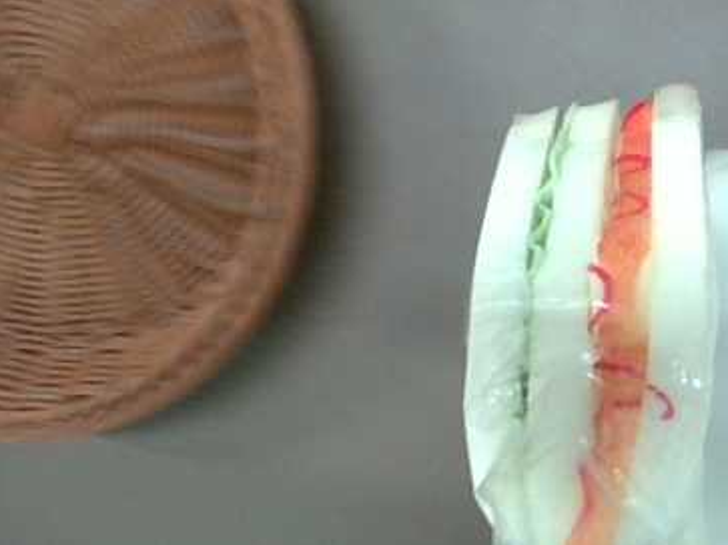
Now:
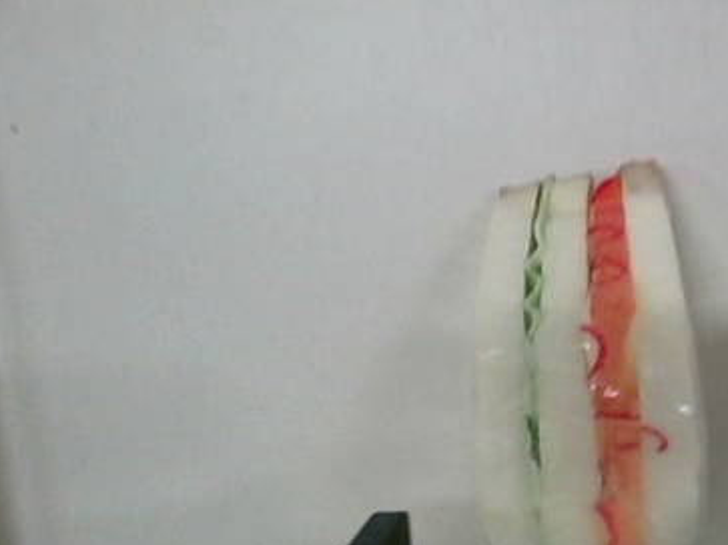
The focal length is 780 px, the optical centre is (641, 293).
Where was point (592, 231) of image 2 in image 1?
moved
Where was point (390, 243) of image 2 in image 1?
out of view
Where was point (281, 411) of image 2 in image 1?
out of view
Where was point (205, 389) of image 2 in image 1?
out of view
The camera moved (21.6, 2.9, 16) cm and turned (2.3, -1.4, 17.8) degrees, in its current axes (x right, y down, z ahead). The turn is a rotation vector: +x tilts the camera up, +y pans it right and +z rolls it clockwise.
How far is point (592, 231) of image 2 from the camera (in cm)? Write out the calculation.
In image 1: it moved, so can't triangulate
Depth ~ 18.5 cm
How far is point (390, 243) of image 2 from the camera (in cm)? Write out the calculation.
In image 1: out of view, so can't triangulate
Depth ~ 22.7 cm
